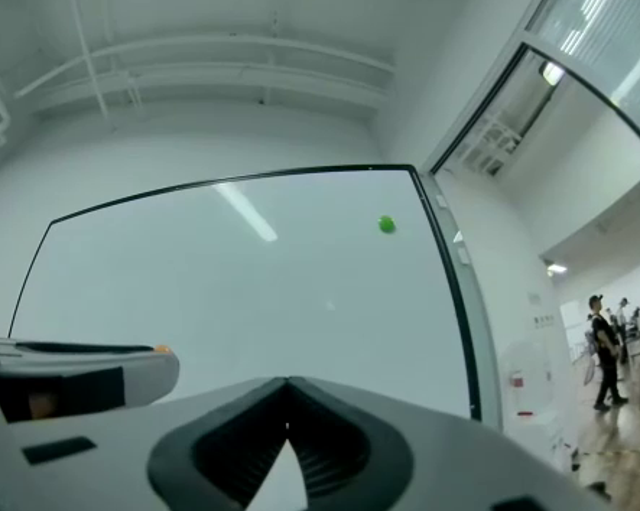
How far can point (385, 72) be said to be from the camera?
5.858 ft

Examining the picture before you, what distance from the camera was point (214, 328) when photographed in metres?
0.308

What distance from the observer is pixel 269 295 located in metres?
0.336

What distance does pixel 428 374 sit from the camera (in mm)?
276

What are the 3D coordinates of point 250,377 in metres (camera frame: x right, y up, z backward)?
(-0.095, -0.174, -0.274)

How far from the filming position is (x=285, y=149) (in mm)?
1676

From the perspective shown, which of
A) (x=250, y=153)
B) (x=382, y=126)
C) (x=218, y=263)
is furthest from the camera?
(x=382, y=126)

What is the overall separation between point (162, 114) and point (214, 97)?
560 mm

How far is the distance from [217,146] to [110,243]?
140.2 cm

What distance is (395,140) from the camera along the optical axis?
1783mm

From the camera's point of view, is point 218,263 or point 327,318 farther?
point 218,263

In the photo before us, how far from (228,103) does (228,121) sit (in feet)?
1.243

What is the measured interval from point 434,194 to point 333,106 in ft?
5.034

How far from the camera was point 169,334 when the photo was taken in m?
0.298

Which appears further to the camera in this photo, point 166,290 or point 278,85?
point 278,85

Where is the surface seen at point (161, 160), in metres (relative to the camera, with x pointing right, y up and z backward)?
(-1.131, 0.708, -1.276)

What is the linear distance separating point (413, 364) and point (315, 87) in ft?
7.285

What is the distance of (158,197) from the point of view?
1.487 feet

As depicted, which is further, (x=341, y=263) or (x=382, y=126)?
(x=382, y=126)

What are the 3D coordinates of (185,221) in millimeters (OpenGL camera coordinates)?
(-284, 76, -412)

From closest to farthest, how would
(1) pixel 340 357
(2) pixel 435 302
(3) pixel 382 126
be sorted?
(1) pixel 340 357 → (2) pixel 435 302 → (3) pixel 382 126

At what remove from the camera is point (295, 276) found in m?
0.353

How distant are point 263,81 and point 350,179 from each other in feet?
6.055
